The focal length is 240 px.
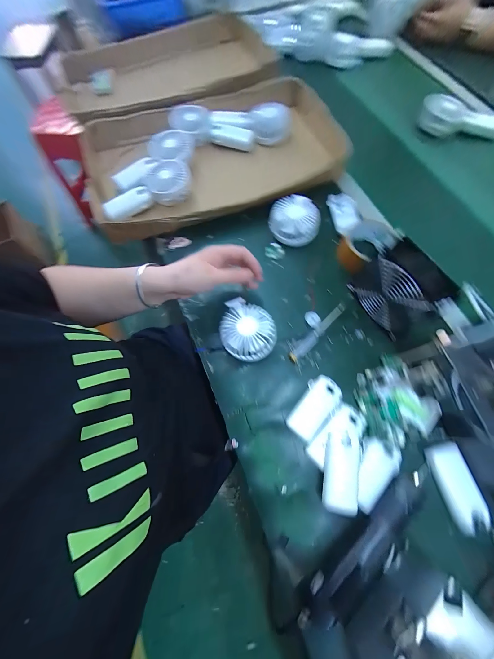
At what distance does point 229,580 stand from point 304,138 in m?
1.405

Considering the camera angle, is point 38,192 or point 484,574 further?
point 38,192

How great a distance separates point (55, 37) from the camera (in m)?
0.929

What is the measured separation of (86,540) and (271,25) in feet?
3.849

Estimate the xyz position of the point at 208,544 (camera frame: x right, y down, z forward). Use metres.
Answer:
(-0.149, 0.835, 0.917)

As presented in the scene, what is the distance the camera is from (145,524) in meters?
0.211

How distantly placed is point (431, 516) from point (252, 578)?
2.878 ft

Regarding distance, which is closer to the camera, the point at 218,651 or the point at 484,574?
the point at 484,574

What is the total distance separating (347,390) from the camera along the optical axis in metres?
0.372

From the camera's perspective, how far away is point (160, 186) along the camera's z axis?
480mm

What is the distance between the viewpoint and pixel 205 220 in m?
0.458

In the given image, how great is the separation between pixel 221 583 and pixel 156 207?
1239 millimetres

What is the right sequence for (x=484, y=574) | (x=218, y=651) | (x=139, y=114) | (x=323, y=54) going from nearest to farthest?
(x=484, y=574) < (x=139, y=114) < (x=323, y=54) < (x=218, y=651)

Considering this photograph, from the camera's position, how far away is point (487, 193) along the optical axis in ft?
2.165

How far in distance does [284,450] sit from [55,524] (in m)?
0.262

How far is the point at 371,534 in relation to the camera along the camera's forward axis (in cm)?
29.1

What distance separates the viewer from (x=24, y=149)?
113.9cm

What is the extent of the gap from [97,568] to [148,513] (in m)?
0.054

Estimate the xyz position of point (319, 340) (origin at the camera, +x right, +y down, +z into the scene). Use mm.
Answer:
(121, 19, 397)

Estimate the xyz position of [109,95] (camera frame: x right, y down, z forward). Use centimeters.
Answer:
(-34.1, -57.9, 58.4)

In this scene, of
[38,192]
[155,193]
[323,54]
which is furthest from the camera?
[38,192]

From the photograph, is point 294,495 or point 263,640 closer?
point 294,495

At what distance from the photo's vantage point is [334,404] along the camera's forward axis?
357mm
